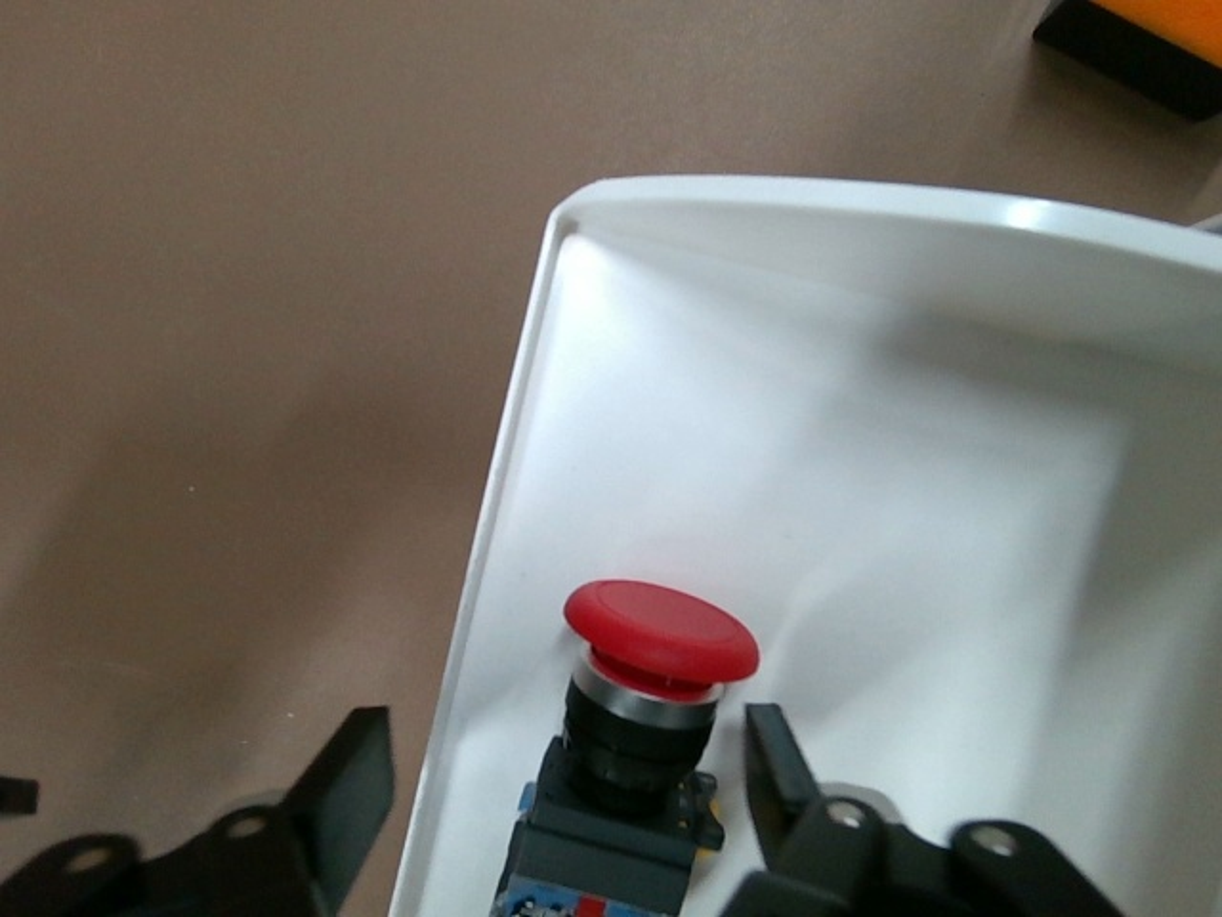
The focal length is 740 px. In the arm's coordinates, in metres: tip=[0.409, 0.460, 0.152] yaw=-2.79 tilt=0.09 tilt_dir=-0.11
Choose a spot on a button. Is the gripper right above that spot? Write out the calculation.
Button: pixel (657, 711)
Where the gripper would land: (566, 730)
Gap right in the image ≈ 0.021 m
Gap up in the image ≈ 0.015 m
Image right, in the arm's axes = (cos(yaw), sin(yaw)) = (cos(-2.79), sin(-2.79)) = (-0.939, -0.344)
Image up, in the arm's axes = (-sin(yaw), cos(yaw)) = (0.344, -0.939)
Move = gap right · image right + gap up · image up = 0.021 · (-0.939, -0.344) + 0.015 · (0.344, -0.939) = (-0.015, -0.021) m
Goal = tip + move = (0.409, 0.460) + (-0.015, -0.021) = (0.394, 0.439) m
Distance to move = √((-0.015)² + (-0.021)²) = 0.026 m
Lined up (within 0.02 m)? 0.026 ≥ 0.02, so no
